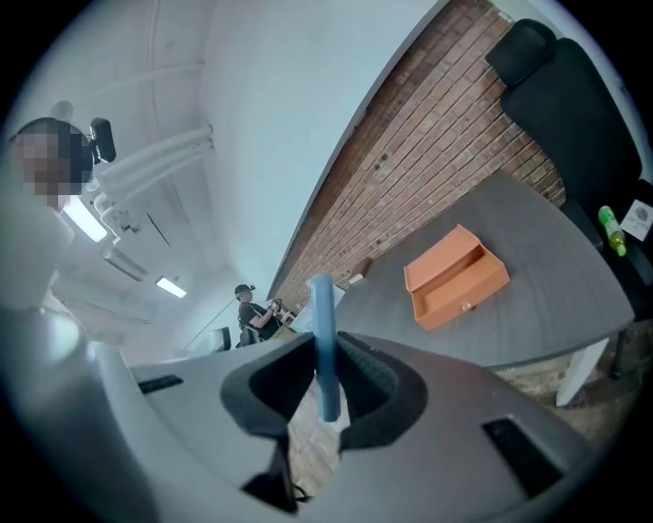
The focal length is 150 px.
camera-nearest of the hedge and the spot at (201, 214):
Not in this picture.
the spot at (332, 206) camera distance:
1.12 m.
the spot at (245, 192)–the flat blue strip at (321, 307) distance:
1.70 m.
